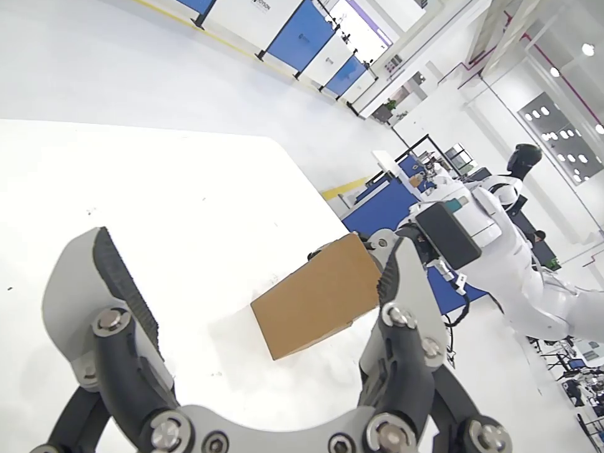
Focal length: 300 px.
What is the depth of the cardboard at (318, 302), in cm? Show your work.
Physical size ≈ 8.3 cm
Opposite edges: (297, 269), (337, 331)
Apparent size = √((337 − 297)² + (331 − 269)²) = 74 px
Distance from the camera = focal length × physical size ÷ apparent size = 300 × 8.3 ÷ 74 = 33.6 cm
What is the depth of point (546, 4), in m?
4.579
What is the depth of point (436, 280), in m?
1.252
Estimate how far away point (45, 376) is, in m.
0.214
